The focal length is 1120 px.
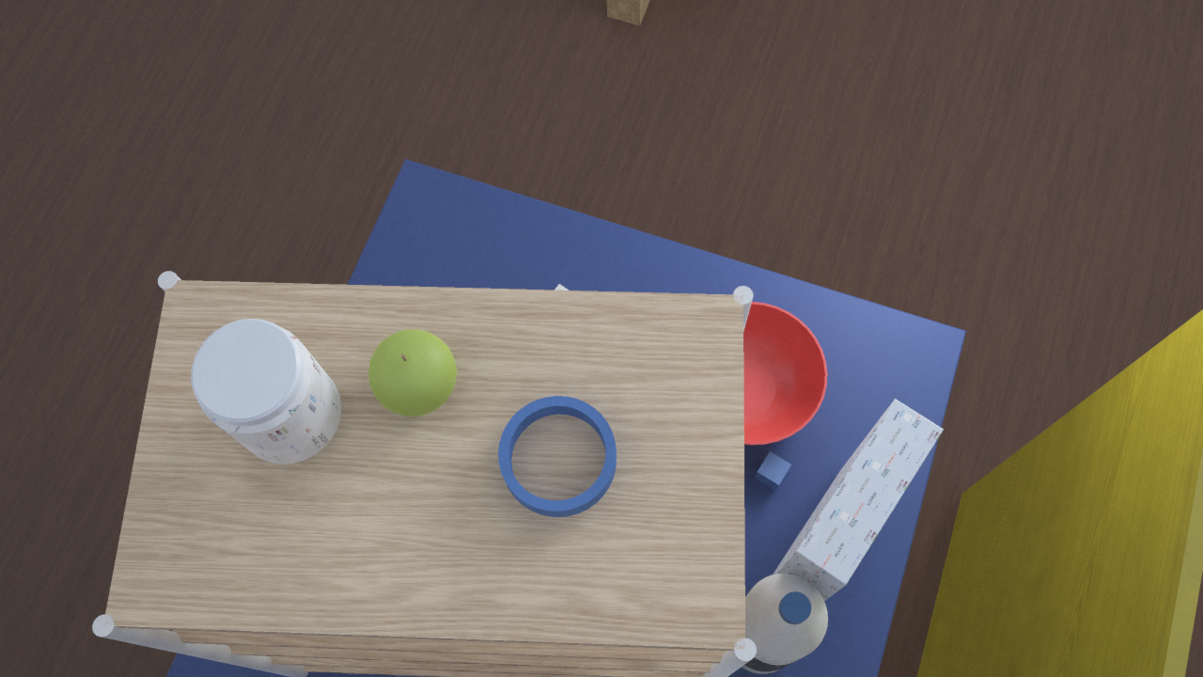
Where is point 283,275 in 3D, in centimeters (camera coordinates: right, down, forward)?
(-68.4, -13.4, 240.1)

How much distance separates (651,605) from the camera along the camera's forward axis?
855mm

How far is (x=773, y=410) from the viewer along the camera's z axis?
1.474 m

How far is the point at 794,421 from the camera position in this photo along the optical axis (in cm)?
143.7

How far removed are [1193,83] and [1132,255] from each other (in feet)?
1.534

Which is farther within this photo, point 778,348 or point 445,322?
point 778,348

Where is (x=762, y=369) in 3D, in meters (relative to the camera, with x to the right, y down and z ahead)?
(0.216, 0.041, 1.496)

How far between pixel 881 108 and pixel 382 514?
192.7 centimetres

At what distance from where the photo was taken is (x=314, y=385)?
830mm

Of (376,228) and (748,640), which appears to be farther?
(376,228)

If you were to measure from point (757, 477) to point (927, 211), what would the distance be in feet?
3.908

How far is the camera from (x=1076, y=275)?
7.738 ft

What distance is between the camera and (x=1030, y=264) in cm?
236.9

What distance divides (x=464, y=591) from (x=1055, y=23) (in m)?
2.262

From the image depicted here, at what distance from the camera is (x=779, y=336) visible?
1.483 meters

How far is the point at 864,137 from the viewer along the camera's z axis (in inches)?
97.77
